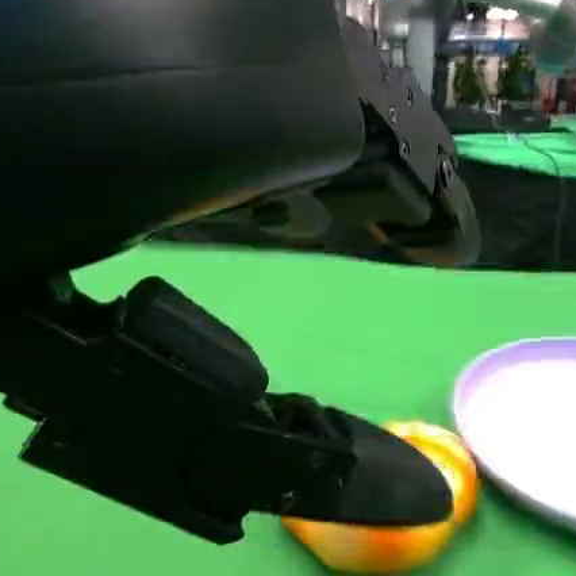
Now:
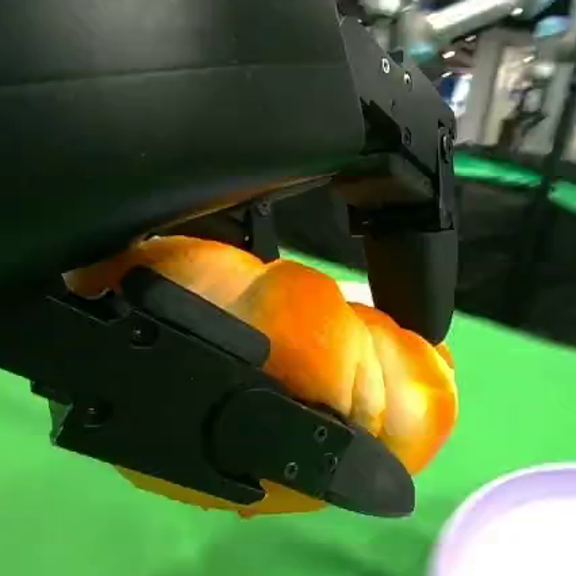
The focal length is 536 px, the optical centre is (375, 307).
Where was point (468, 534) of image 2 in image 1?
[466, 396]
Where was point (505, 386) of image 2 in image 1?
[452, 308]
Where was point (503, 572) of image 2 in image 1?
[491, 411]
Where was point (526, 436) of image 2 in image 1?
[478, 337]
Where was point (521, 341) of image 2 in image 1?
[452, 274]
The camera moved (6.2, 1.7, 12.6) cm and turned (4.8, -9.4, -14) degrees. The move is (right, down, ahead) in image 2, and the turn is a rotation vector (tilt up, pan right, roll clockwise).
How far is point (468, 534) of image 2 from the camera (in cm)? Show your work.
Same point in image 1: (466, 396)
Lens distortion: small
Without the rotation = (466, 396) rotated by (-4.8, 9.4, 14) degrees = (530, 479)
Disparity in x = 530 − 468 = 62 px
Pixels from centre = 530 − 375 = 155 px
Depth = (focal length × move right − pixels from centre × move ahead) / disparity = (536 × 6.2 − 155 × 12.6) / 62 = (3323.2 − 1953) / 62 = 1370.2 / 62 = 22.1 cm
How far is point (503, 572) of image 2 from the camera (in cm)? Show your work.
Same point in image 1: (491, 411)
Lens distortion: small
Without the rotation = (491, 411) rotated by (-4.8, 9.4, 14) degrees = (553, 502)
Disparity in y = 502 − 572 = -70 px
Pixels from centre = 502 − 307 = 195 px
Depth = (focal length × move down − pixels from centre × move ahead) / disparity = (536 × 1.7 − 195 × 12.6) / (-70) = (911.2 − 2457) / (-70) = -1545.8 / (-70) = 22.1 cm
